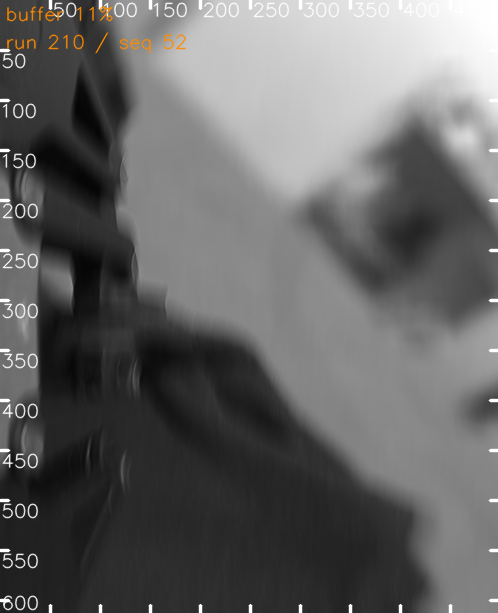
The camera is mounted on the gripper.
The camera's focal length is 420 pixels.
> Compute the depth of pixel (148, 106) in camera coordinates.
Close to 397 millimeters.
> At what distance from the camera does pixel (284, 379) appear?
Around 334 millimeters.
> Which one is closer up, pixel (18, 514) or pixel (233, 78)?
It's pixel (18, 514).
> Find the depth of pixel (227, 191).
It's about 433 millimeters away.
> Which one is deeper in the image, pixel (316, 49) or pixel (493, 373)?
Pixel (316, 49), it's more distant.
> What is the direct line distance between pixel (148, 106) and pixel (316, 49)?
Just about 1029 millimeters.
